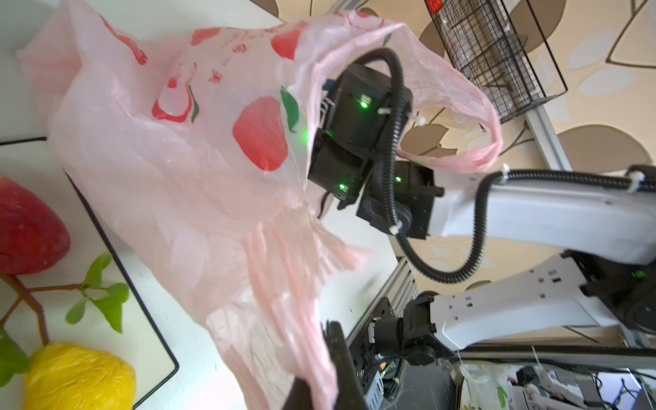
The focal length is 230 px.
Depth to the plate seen at (149, 354), please. I need it in centimeters. Leave out the unit. Answer: 19.5
Say the depth of the yellow pear seen at (78, 376). I need it in centimeters. Leave out the unit. Answer: 13.9
In terms of depth, which comes first from the camera: pixel (360, 325) or pixel (441, 355)? Answer: pixel (441, 355)
I'd like the distance from the camera to pixel (569, 164). I need it in centimeters. Leave out the unit. Answer: 48.3
